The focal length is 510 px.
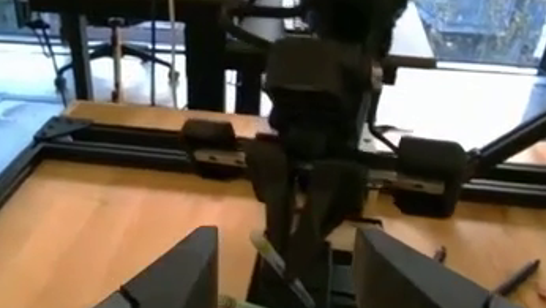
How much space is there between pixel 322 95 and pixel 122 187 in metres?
0.359

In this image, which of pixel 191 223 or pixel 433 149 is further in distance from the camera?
pixel 191 223

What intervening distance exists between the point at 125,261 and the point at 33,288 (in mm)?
86

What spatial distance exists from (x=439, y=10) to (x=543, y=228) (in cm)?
277.4

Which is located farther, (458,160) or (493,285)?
(493,285)

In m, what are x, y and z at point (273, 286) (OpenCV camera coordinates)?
(0.000, 0.110, 0.425)

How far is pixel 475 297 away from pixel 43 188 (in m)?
0.581

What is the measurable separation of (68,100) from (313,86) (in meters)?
2.594

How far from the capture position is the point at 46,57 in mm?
3183

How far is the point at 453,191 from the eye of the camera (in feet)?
1.094

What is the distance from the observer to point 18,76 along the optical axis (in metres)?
2.911

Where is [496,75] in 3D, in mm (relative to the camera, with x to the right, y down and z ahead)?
(1309, -464, 3137)

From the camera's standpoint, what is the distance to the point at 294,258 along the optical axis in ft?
1.017

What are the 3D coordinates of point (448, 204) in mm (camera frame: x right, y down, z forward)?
(115, 33, 346)

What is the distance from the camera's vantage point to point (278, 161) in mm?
333

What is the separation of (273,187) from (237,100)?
63.3 centimetres

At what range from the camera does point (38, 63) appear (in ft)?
10.171

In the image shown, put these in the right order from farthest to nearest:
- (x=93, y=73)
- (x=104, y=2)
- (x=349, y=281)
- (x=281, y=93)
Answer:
1. (x=93, y=73)
2. (x=104, y=2)
3. (x=349, y=281)
4. (x=281, y=93)

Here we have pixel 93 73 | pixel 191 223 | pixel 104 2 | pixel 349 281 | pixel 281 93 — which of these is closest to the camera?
pixel 281 93

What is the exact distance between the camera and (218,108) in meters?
0.925

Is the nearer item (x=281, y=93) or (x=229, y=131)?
(x=281, y=93)

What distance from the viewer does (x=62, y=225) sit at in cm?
52.3

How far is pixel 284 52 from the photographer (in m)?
0.309
